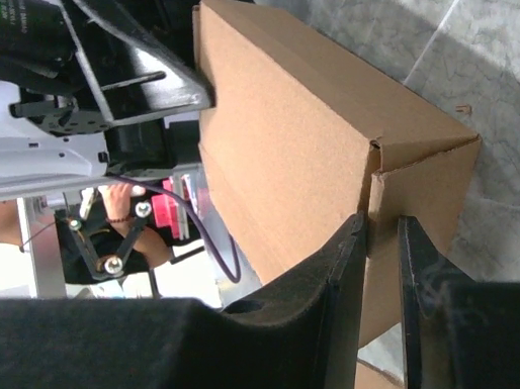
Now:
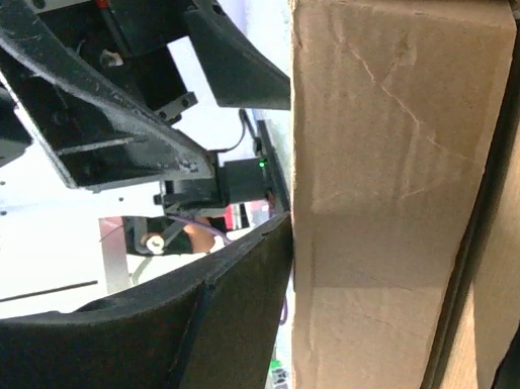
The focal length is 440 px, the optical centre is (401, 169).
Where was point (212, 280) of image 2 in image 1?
on the gripper
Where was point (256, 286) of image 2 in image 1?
on the gripper
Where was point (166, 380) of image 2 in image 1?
on the gripper
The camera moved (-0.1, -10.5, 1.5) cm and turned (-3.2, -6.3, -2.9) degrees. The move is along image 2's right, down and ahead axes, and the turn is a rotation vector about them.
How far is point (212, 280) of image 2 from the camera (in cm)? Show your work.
Match in image 1: it moves with the camera, so can't triangulate
Depth: about 8.8 cm
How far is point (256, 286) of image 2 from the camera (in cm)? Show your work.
Match in image 1: it moves with the camera, so can't triangulate
Depth: about 11.1 cm
